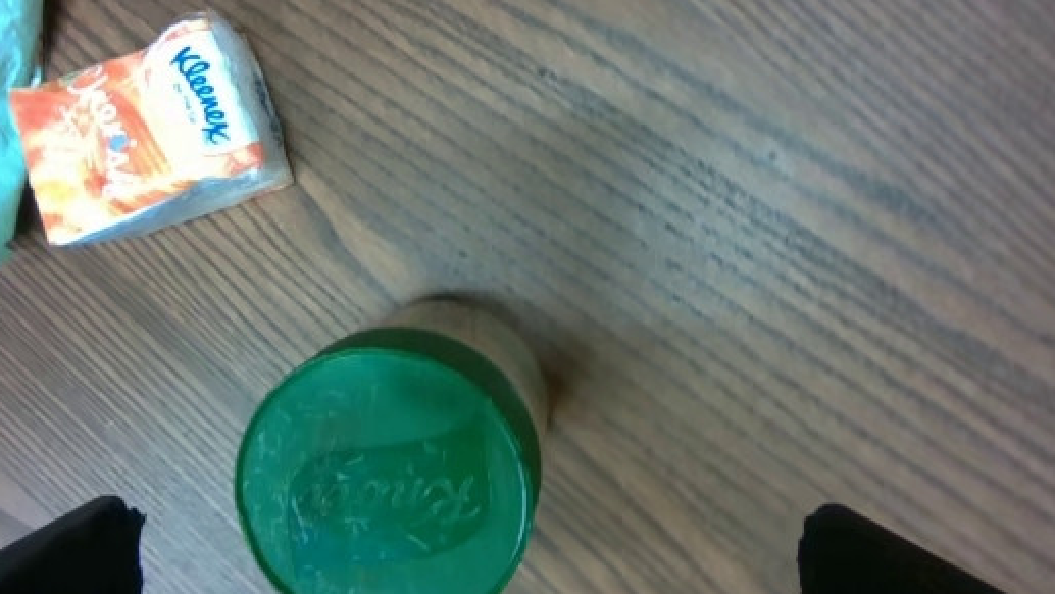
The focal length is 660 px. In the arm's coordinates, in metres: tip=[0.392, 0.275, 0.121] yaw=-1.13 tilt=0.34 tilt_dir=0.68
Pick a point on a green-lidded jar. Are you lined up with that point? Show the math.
Green-lidded jar: at (390, 456)
Going straight down, the gripper lands at: (502, 448)
Gap right in the image ≈ -0.022 m
Gap up in the image ≈ -0.002 m
Image right, in the arm's axes = (cos(yaw), sin(yaw)) = (cos(-1.13), sin(-1.13)) = (0.427, -0.904)
Image up, in the arm's axes = (-sin(yaw), cos(yaw)) = (0.904, 0.427)
Move = gap right * image right + gap up * image up = -0.022 * (0.427, -0.904) + (-0.002) * (0.904, 0.427) = (-0.011, 0.019) m
Target = tip + move = (0.392, 0.275) + (-0.011, 0.019) = (0.381, 0.294) m
Length of the move = sqrt((-0.011)^2 + 0.019^2) = 0.022 m
Lined up (within 0.02 m)? 0.022 >= 0.02, so no
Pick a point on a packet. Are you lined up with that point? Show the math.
Packet: at (149, 131)
Going straight down, the gripper lands at: (502, 448)
Gap right in the image ≈ -0.108 m
Gap up in the image ≈ 0.072 m
Image right, in the arm's axes = (cos(yaw), sin(yaw)) = (cos(-1.13), sin(-1.13)) = (0.427, -0.904)
Image up, in the arm's axes = (-sin(yaw), cos(yaw)) = (0.904, 0.427)
Move = gap right * image right + gap up * image up = -0.108 * (0.427, -0.904) + 0.072 * (0.904, 0.427) = (0.019, 0.128) m
Target = tip + move = (0.392, 0.275) + (0.019, 0.128) = (0.411, 0.403) m
Length of the move = sqrt(0.019^2 + 0.128^2) = 0.129 m
Lined up (within 0.02 m)? 0.129 >= 0.02, so no
